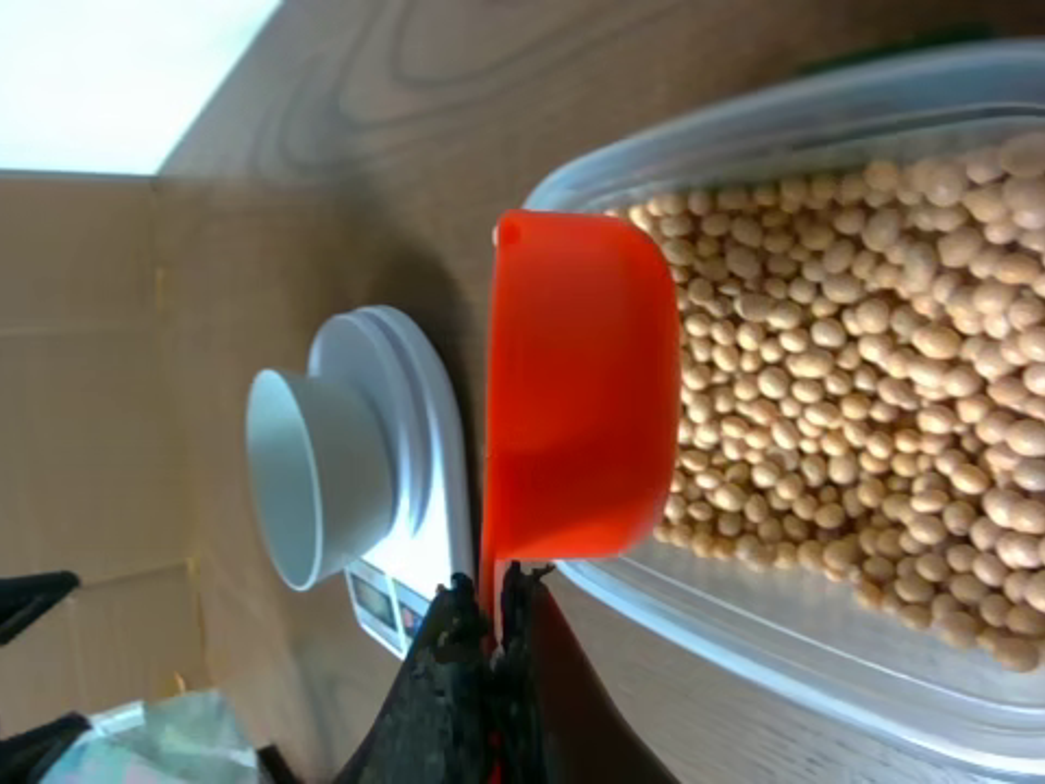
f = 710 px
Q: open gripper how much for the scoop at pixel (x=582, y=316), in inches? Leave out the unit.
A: 1.2
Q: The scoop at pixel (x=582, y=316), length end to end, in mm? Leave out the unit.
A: 55
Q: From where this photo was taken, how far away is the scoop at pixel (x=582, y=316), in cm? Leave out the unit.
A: 10.7
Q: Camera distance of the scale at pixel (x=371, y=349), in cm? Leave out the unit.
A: 37.4
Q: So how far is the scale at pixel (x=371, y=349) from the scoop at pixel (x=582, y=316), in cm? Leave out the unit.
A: 27.6
